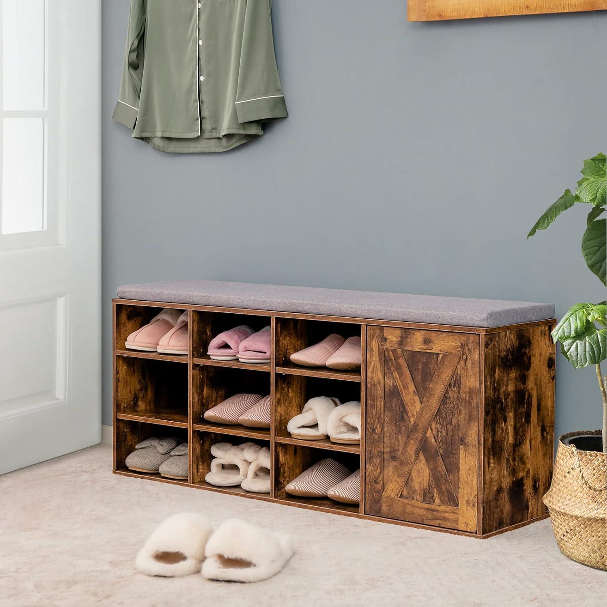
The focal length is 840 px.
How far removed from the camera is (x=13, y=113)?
9.46ft

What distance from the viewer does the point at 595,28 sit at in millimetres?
2393

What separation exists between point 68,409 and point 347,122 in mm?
1497

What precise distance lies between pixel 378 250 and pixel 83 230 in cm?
117

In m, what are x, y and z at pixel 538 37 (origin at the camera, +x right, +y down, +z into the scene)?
(0.69, -0.78, 2.47)

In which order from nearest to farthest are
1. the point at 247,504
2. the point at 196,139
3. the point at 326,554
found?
the point at 326,554 → the point at 247,504 → the point at 196,139

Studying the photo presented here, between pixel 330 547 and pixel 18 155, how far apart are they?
1742mm

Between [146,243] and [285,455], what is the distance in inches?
42.2

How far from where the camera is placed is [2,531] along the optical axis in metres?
2.31

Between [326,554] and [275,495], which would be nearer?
[326,554]

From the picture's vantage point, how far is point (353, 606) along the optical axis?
187 centimetres

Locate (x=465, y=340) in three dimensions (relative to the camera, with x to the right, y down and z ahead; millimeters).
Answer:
(432, 99, 2232)

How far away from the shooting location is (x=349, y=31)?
9.00 ft

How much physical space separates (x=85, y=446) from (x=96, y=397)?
19 cm

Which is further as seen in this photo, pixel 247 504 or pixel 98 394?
pixel 98 394

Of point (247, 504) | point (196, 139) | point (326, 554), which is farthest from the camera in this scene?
point (196, 139)

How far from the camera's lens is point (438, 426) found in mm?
2297

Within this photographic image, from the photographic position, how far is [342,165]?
2.80 meters

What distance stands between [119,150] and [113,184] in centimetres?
13

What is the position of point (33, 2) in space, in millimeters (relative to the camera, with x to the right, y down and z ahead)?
(-953, -1063, 2953)

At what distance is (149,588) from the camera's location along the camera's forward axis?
1950 mm

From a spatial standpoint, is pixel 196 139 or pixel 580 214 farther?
pixel 196 139

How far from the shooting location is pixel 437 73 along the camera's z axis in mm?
2619
